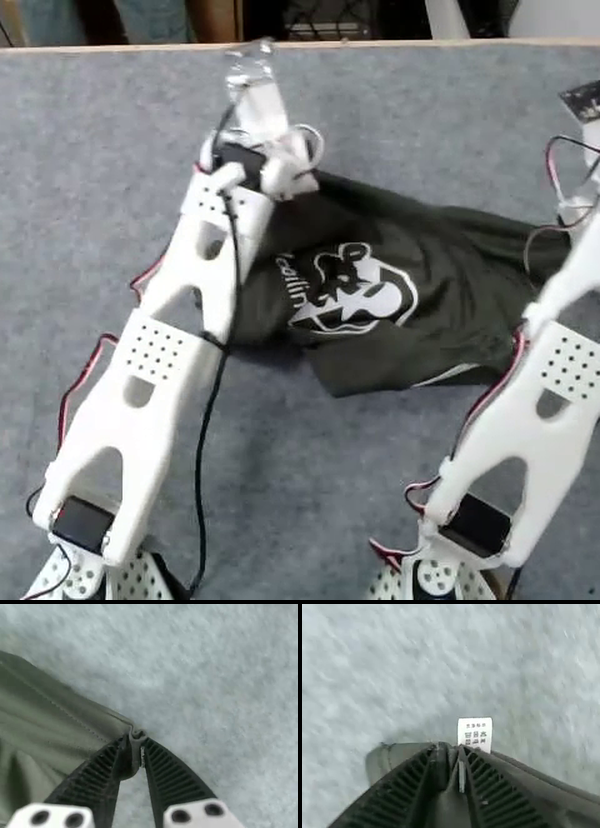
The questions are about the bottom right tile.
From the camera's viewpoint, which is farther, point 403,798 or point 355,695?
point 355,695

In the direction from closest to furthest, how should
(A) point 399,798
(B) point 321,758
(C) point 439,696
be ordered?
(A) point 399,798, (B) point 321,758, (C) point 439,696

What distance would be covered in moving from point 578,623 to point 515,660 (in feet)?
0.183

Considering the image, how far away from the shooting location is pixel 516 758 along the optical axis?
0.604ft

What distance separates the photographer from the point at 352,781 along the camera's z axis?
157mm

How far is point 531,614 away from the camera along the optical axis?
0.644 ft

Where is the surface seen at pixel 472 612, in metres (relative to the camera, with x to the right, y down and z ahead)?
(0.013, -0.063, 0.186)

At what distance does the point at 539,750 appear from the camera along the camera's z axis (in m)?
0.189

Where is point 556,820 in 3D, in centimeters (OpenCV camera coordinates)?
(2.9, 2.9, 8.7)

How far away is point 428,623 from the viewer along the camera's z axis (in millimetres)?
177

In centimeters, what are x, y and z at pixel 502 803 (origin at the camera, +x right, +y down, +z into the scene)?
(1.6, 2.6, 9.4)

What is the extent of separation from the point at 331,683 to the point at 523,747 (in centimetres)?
11.5

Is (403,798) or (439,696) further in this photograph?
(439,696)

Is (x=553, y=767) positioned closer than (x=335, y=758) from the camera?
No

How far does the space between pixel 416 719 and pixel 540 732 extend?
0.259ft

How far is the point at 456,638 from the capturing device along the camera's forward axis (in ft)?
0.598

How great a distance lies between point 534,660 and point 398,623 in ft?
0.291

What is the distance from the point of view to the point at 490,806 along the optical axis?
94mm

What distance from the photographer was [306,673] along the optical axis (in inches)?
6.13

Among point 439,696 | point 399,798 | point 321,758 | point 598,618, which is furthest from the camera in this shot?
point 598,618

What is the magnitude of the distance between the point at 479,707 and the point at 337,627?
0.090 meters

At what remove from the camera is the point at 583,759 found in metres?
0.195

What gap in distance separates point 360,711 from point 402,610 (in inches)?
2.42
